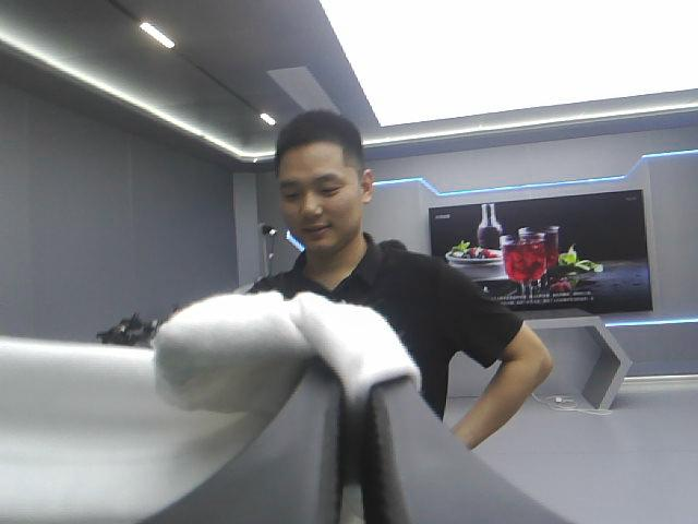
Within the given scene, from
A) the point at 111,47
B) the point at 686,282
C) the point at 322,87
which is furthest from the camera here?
the point at 686,282

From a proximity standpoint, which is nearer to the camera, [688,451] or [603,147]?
[688,451]

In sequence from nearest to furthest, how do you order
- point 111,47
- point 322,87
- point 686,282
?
1. point 111,47
2. point 322,87
3. point 686,282

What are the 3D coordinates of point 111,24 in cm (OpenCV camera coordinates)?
(-118.5, -106.6, 273.5)

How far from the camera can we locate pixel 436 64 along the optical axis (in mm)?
3141

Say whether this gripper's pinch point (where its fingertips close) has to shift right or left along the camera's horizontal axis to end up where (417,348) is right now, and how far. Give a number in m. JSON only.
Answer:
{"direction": "right", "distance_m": 0.137}

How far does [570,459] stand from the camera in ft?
11.19

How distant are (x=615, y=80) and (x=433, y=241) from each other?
1.97 meters

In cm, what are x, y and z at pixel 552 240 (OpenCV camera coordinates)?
(181.3, 3.6, 479.4)

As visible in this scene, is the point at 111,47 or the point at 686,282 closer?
the point at 111,47

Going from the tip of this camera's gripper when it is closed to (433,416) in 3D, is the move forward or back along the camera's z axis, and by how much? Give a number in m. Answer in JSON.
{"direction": "back", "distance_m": 0.035}

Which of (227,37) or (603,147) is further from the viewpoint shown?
(603,147)

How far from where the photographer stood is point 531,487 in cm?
307.9

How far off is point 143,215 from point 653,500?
366.5 cm

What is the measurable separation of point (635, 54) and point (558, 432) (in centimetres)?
255.4

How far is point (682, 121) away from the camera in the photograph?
4.36 m

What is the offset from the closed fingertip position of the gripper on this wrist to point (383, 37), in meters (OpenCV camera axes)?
(0.183, -1.060, 2.674)

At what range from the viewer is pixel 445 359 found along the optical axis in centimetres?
111.1

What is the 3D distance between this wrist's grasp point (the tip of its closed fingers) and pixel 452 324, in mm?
1002

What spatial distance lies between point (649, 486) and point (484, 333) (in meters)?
2.63

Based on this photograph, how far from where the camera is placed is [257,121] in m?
4.24

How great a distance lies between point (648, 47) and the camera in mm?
3100

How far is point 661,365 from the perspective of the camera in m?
4.57

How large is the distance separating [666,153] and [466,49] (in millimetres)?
2665

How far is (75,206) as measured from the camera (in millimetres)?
3341

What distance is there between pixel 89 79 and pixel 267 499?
3.57 metres

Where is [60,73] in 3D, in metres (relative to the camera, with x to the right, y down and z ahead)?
(-1.568, -0.890, 2.973)
